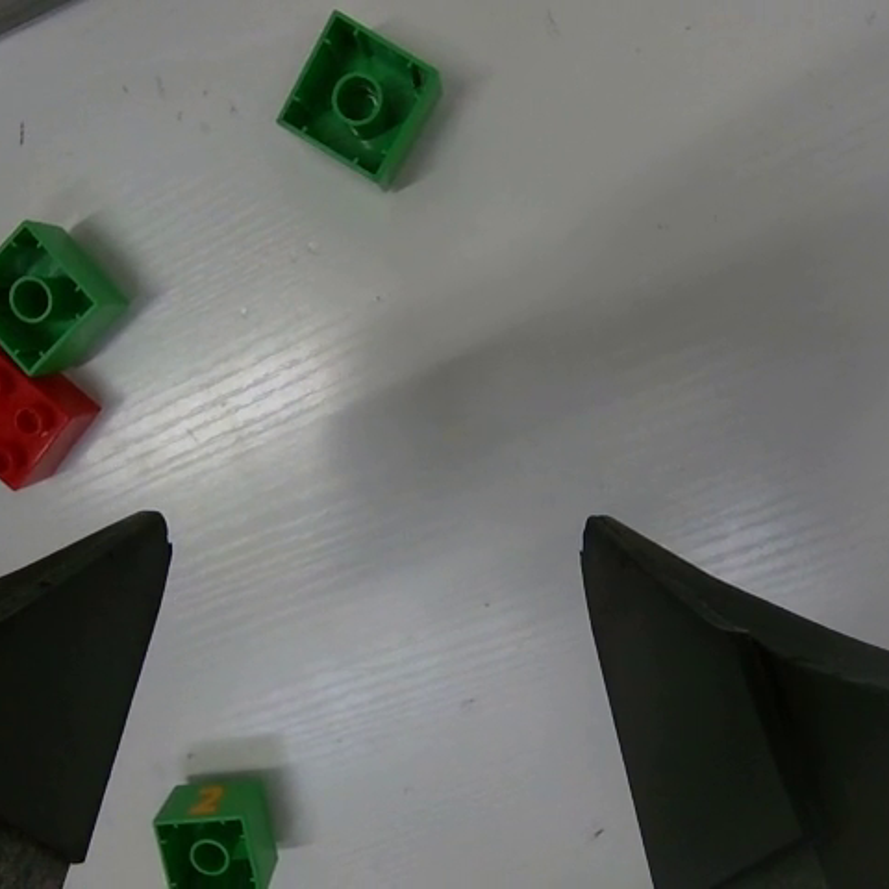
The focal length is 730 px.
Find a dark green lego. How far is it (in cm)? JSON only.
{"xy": [365, 97], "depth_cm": 19.9}
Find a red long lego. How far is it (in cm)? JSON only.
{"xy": [19, 421], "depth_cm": 21.4}
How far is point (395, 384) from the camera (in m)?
0.222
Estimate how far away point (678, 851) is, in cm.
9.8
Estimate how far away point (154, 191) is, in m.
0.219
